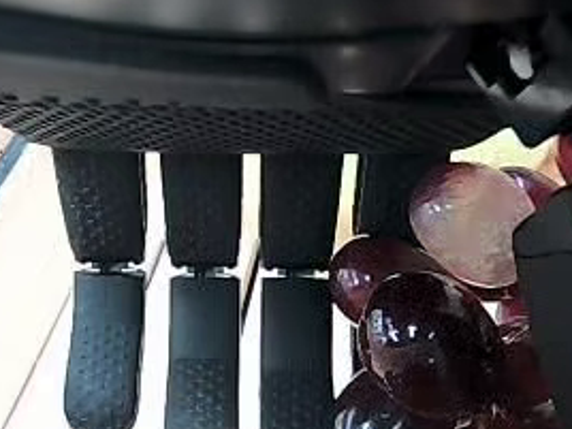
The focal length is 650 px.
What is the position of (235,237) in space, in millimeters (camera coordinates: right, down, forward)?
(-10, 5, 136)

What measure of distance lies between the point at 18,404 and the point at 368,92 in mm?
290

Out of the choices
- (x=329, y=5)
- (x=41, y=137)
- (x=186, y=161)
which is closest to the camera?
(x=329, y=5)

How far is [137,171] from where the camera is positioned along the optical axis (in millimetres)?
129

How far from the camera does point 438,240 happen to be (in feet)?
0.378

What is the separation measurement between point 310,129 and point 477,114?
0.019m

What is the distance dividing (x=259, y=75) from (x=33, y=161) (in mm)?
310

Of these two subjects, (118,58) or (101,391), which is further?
(101,391)

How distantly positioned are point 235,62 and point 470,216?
0.196 feet

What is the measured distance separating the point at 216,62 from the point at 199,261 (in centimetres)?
7.6

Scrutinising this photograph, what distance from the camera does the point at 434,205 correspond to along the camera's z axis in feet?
0.380

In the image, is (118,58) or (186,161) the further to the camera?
(186,161)

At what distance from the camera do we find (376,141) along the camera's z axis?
0.289 ft

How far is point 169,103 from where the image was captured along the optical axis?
0.073 m

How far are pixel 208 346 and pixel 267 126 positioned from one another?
60 mm

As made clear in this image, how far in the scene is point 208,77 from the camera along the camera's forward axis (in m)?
0.064

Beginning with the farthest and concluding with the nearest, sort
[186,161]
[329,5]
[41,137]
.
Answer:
[186,161] → [41,137] → [329,5]

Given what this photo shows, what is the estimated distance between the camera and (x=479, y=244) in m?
0.105

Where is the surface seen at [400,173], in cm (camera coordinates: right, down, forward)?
(2.0, -0.7, 12.4)

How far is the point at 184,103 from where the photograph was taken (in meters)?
0.071

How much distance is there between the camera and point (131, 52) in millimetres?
61

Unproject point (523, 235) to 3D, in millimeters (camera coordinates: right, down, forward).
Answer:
(26, 3, 76)
